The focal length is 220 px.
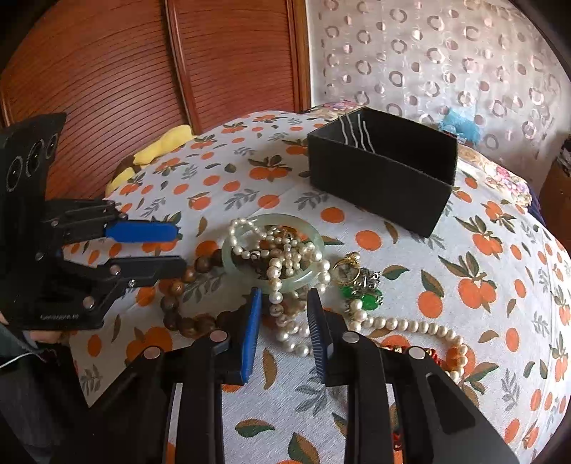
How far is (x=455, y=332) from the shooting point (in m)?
0.11

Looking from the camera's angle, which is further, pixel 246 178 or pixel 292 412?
pixel 246 178

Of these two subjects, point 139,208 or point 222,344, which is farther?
point 139,208

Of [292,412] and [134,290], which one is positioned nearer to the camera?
[292,412]

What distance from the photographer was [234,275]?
0.449ft

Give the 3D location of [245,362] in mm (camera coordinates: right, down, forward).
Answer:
(-14, 44, 70)

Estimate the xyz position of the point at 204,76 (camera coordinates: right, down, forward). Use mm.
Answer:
(-328, -675, 670)

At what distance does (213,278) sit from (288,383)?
0.301 ft

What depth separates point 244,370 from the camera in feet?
0.22

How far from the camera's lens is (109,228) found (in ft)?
0.42

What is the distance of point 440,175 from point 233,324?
0.860 feet

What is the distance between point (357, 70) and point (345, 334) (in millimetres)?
2228

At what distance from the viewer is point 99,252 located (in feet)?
0.60

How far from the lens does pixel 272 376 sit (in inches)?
4.31

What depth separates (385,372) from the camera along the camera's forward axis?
6.4 centimetres

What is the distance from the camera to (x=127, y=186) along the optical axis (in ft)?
0.91

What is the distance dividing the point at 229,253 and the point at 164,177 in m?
0.21

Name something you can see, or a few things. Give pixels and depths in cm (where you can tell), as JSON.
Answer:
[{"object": "pale green jade bangle", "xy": [228, 257]}, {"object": "longer pearl strand", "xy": [410, 327]}, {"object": "brown wooden bead bracelet", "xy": [192, 327]}, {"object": "wooden headboard", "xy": [107, 71]}, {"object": "black open box", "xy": [374, 186], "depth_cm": 16.4}]
